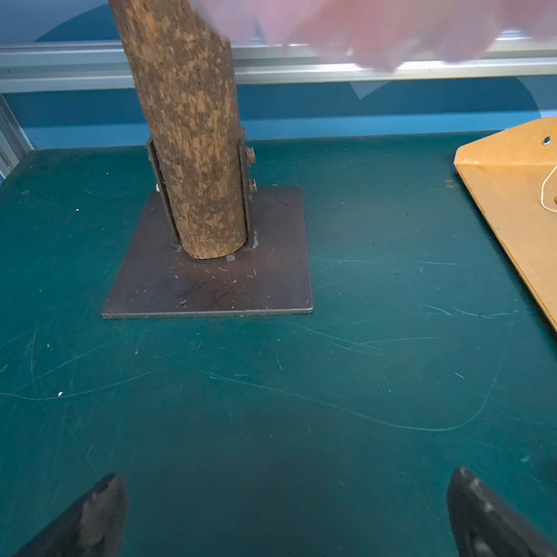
**What's the distance between the gripper's fingertips and the dark base plate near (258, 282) in millimetres? No need to be exact. Just the number.**
152

